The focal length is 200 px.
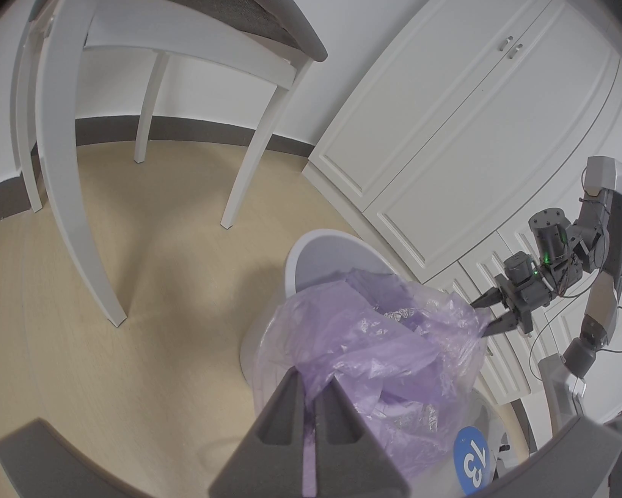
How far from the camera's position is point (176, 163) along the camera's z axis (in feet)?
1.777

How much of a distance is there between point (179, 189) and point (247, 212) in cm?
21.0

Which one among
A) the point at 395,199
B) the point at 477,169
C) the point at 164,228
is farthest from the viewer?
the point at 395,199

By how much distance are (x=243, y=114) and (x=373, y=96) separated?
552 millimetres

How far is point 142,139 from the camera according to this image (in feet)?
1.346

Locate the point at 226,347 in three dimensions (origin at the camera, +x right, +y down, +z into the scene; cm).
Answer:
(-15.1, 17.4, 30.9)

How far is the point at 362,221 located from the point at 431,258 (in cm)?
33.3

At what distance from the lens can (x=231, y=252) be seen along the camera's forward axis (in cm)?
45.1

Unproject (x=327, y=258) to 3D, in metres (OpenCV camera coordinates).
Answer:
(0.023, 0.013, 0.275)

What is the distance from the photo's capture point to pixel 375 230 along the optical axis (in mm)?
840

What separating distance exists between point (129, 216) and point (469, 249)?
1.038m

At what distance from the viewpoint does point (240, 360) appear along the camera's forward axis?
0.999 feet

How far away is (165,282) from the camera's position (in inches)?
12.54

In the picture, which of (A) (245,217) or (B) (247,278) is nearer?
(B) (247,278)

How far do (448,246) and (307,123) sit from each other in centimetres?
94.4

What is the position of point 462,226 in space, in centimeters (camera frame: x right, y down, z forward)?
(55.4, -9.3, 61.7)

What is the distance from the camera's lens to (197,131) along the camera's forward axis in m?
0.662

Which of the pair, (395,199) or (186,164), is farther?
(395,199)

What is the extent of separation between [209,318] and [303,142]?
111.7 centimetres

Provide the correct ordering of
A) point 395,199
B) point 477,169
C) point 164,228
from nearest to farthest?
1. point 164,228
2. point 477,169
3. point 395,199

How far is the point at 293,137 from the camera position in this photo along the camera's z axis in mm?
1037

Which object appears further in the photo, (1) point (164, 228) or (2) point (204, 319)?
(1) point (164, 228)

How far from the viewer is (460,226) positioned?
622mm
